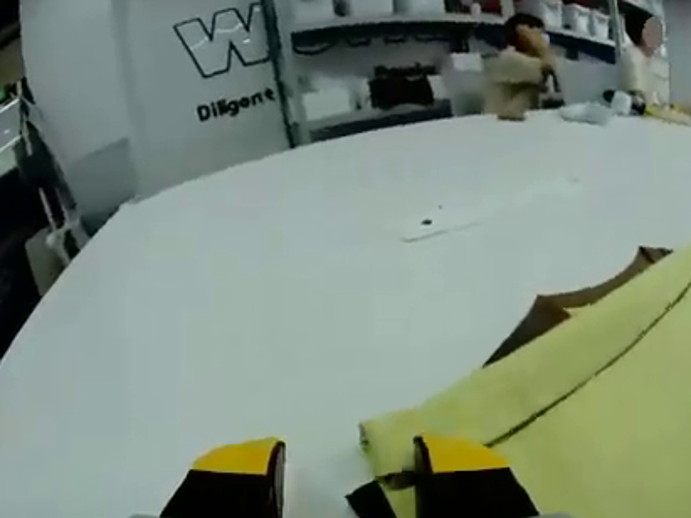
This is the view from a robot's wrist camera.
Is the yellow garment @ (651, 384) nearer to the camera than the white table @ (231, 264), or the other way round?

yellow garment

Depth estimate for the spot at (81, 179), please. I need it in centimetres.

159.4

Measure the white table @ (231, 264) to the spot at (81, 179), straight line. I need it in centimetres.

195.4

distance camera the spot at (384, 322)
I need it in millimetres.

207

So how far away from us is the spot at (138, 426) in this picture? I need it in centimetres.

16.1

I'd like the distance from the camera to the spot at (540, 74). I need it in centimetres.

134.0

